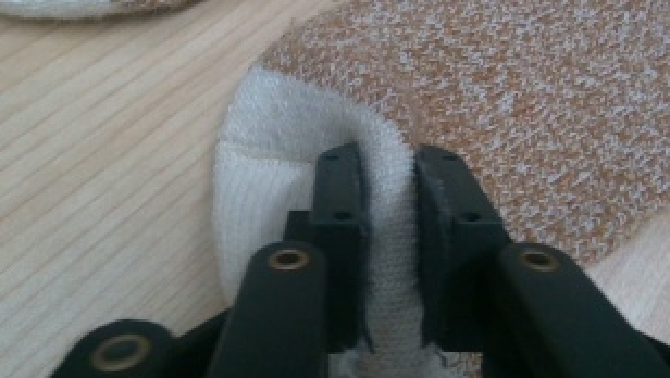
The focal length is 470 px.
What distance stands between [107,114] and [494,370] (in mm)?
108

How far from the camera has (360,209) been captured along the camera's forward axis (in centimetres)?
8.0

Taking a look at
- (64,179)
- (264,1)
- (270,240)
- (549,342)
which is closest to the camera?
(549,342)

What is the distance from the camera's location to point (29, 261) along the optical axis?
0.11 m

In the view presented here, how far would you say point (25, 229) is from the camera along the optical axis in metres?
0.11

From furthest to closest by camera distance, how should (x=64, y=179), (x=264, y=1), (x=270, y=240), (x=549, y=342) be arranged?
(x=264, y=1), (x=64, y=179), (x=270, y=240), (x=549, y=342)

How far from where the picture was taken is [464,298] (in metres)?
0.08

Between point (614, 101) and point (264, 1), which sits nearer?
point (614, 101)

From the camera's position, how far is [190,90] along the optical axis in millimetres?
127

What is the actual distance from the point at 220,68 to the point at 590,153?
0.314ft

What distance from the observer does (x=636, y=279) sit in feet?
0.37

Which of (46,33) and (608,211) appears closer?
(608,211)

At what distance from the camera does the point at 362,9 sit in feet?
0.41

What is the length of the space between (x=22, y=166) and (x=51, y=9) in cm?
4.4

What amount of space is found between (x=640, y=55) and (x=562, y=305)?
9.0 centimetres

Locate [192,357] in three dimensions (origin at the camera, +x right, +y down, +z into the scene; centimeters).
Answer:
(-1.9, 2.2, 6.4)

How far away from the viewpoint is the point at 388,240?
0.09 metres

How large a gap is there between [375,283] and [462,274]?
0.02 meters

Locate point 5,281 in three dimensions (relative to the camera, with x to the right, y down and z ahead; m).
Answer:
(-0.072, 0.020, 0.104)

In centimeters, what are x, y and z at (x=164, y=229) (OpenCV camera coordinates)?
(-4.0, 0.9, 11.1)

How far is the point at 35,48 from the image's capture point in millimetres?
129

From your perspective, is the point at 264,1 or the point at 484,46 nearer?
the point at 484,46

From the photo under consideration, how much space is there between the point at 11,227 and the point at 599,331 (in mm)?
118
